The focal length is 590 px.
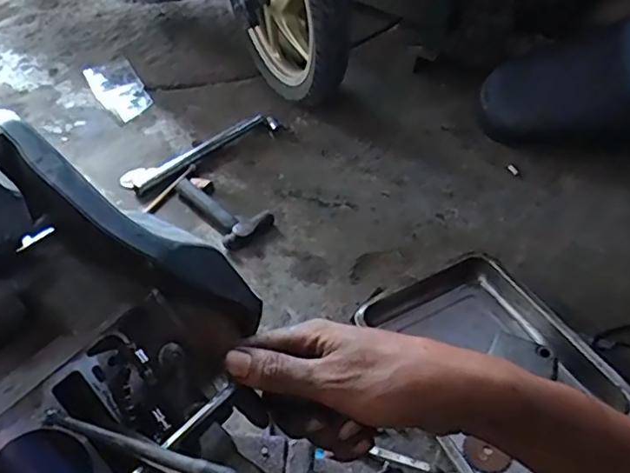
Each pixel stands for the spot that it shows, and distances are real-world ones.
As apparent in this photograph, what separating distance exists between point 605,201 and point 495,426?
3.105 feet

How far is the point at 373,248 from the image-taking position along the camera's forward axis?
3.510 ft

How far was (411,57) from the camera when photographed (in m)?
1.454

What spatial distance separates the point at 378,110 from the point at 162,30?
63.5 centimetres

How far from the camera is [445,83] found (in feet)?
4.688

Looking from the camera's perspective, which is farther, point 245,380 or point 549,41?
point 549,41

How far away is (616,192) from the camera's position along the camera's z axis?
1155 millimetres

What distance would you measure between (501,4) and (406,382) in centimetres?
117.0

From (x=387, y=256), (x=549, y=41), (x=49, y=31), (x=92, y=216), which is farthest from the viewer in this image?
(x=49, y=31)

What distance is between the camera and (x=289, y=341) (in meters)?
0.356

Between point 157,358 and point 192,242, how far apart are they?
0.074 m

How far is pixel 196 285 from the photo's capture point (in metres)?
0.356

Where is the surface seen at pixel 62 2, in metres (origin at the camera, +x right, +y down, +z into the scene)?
(-0.731, -0.677, 1.689)

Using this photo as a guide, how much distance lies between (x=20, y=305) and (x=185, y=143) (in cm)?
94.9

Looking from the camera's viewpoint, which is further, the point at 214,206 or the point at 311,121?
the point at 311,121

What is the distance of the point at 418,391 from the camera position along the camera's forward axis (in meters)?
0.315

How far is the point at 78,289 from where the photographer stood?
1.165 feet

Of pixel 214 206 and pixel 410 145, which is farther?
pixel 410 145

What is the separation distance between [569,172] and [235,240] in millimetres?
682

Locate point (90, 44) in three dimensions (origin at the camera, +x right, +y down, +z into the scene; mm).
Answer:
(-586, -501, 1529)

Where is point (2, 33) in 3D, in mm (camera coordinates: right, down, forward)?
(-819, -531, 1526)

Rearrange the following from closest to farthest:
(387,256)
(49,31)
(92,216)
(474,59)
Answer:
(92,216), (387,256), (474,59), (49,31)

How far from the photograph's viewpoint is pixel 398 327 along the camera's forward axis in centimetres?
98.8
